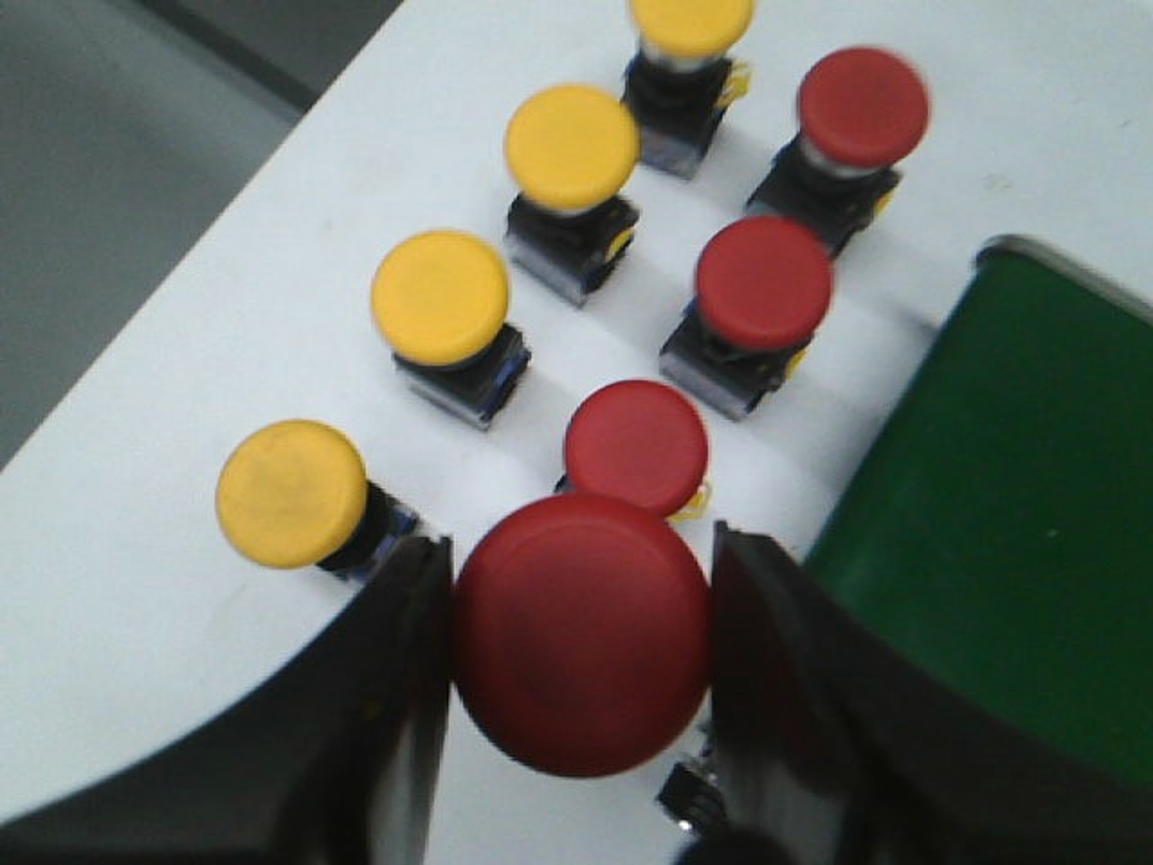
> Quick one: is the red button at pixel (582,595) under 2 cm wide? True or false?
false
